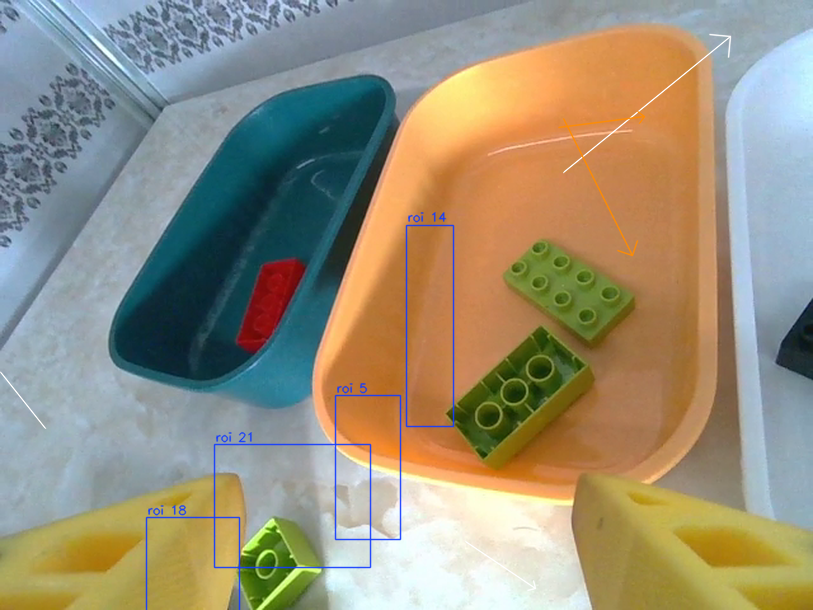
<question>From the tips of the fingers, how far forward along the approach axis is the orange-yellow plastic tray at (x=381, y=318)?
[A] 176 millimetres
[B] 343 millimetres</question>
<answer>A</answer>
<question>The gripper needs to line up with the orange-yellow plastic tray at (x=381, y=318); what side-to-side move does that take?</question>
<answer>Left: 13 millimetres.</answer>
